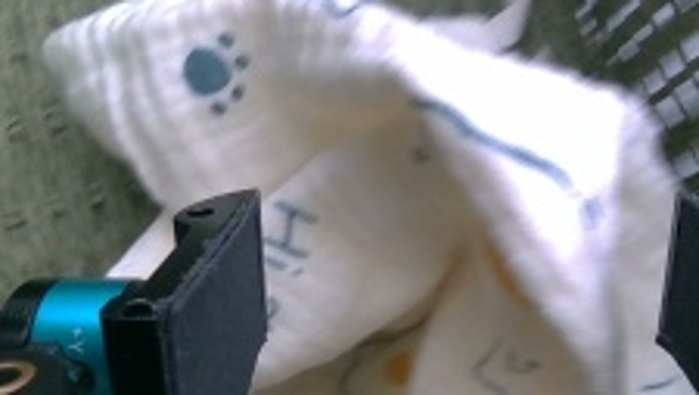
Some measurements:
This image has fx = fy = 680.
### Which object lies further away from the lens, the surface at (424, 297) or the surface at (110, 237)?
the surface at (110, 237)

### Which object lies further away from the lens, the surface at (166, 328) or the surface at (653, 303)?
the surface at (653, 303)

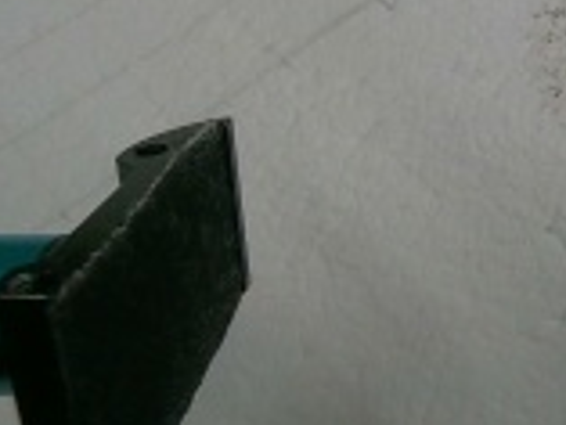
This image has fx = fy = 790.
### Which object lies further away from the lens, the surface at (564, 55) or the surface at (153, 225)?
the surface at (564, 55)

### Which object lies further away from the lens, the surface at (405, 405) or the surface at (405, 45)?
the surface at (405, 45)

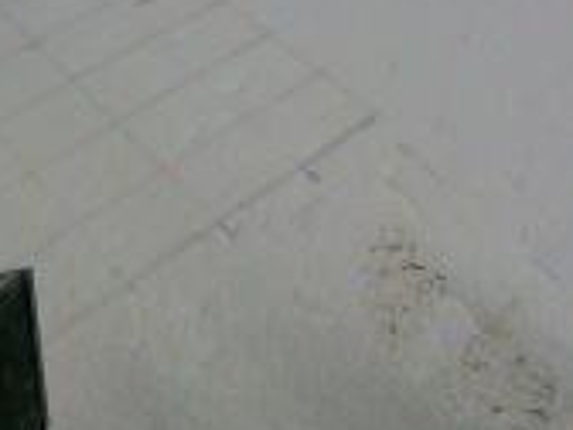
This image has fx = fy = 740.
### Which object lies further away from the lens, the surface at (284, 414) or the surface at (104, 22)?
the surface at (104, 22)

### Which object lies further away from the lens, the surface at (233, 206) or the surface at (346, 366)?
the surface at (233, 206)

